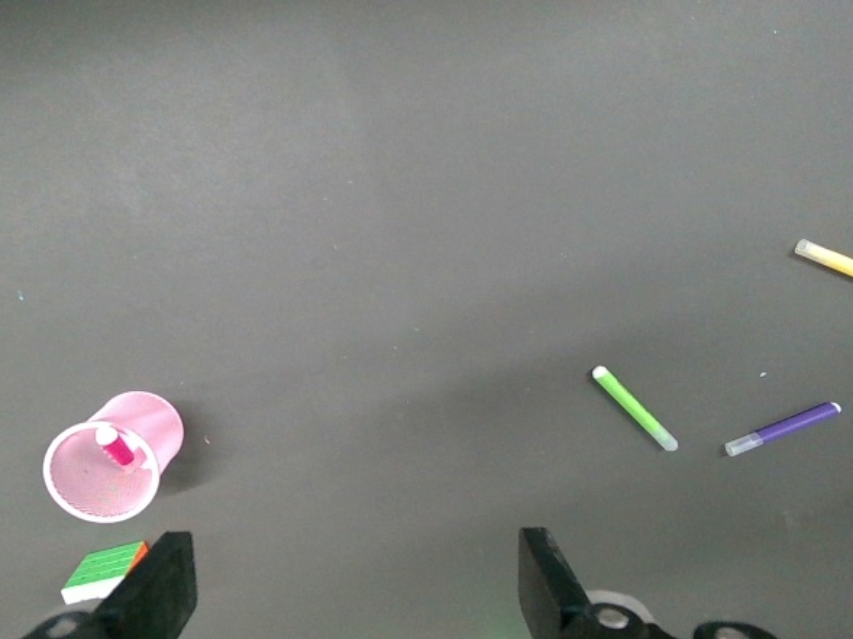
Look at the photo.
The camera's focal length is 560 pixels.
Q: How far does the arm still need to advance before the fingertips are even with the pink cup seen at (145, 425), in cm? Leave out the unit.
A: 31.9
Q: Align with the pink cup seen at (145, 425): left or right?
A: left
